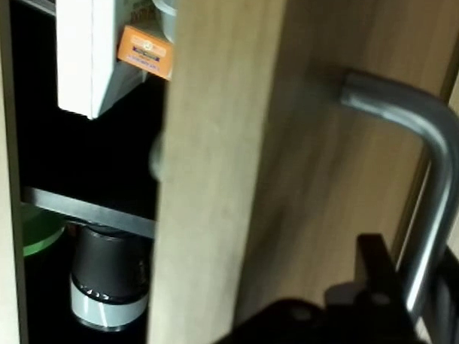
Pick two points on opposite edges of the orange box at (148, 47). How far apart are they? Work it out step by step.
Actual size ≈ 4.9 cm
Endpoints: (140, 68), (157, 27)
Size in the image = √((157 − 140)² + (68 − 27)²) = 44 px
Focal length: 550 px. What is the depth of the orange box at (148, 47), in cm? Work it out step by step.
Depth = focal length × actual size / size in the image = 550 × 4.9 / 44 = 61.2 cm
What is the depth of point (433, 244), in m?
0.144
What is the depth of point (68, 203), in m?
0.671
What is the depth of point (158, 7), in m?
0.585
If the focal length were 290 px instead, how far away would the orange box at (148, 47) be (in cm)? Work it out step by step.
Depth = focal length × actual size / size in the image = 290 × 4.9 / 44 = 32.3 cm
